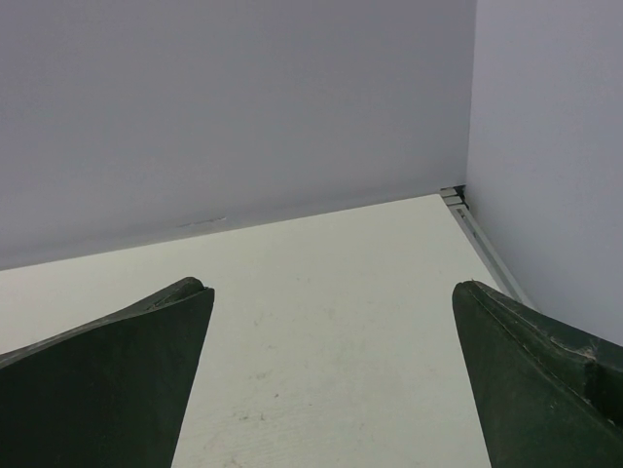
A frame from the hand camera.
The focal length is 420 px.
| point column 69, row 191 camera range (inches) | 30.5 |
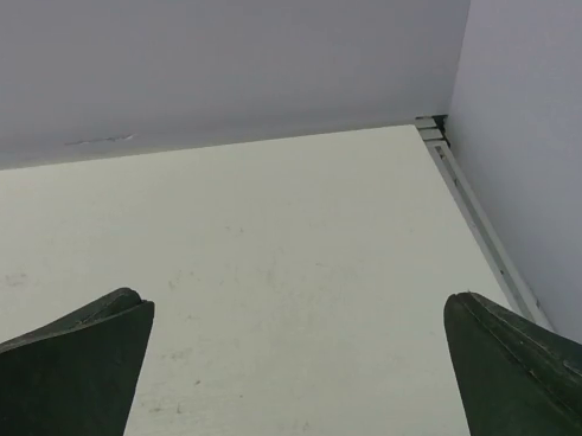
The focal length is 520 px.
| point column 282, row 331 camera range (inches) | 19.5 |
